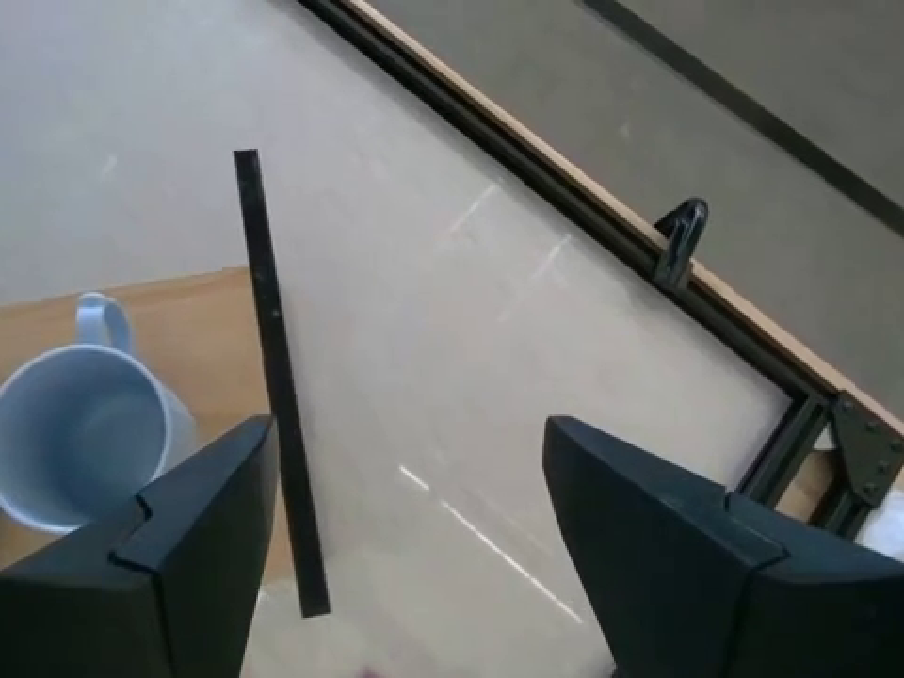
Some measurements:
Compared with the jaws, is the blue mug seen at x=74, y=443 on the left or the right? left
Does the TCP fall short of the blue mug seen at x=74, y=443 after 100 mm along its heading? yes
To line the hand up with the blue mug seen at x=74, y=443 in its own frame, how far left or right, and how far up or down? left 186 mm and down 128 mm
